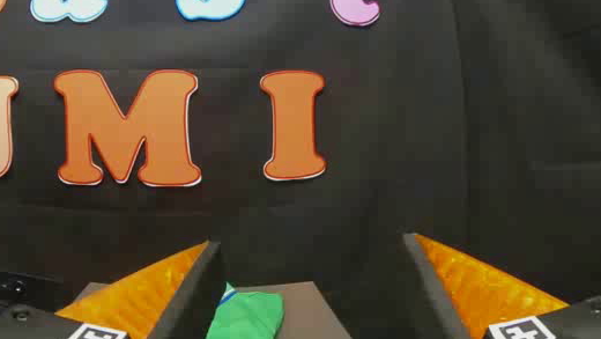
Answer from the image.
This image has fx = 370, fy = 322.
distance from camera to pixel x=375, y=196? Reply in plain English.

From the lens, pixel x=375, y=196 is about 113.9 cm away.

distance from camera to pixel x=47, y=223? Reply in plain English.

From the lens, pixel x=47, y=223 is about 89.2 cm away.

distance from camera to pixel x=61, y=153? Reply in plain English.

From the lens, pixel x=61, y=153 is about 88.6 cm away.

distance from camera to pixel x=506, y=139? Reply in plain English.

From the lens, pixel x=506, y=139 is about 111.7 cm away.

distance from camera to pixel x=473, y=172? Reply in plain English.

From the lens, pixel x=473, y=172 is about 125.7 cm away.

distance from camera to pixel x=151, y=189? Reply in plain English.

From the lens, pixel x=151, y=189 is about 96.5 cm away.

